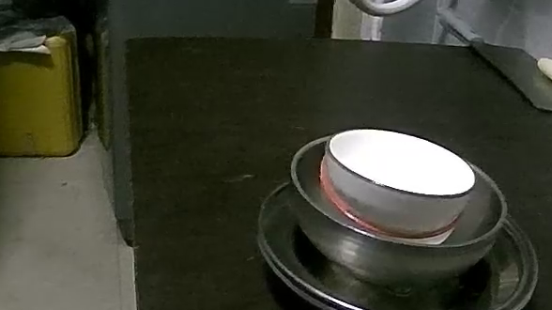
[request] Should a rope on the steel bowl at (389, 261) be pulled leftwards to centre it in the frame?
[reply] Yes
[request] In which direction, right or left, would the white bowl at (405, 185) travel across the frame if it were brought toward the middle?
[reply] Left
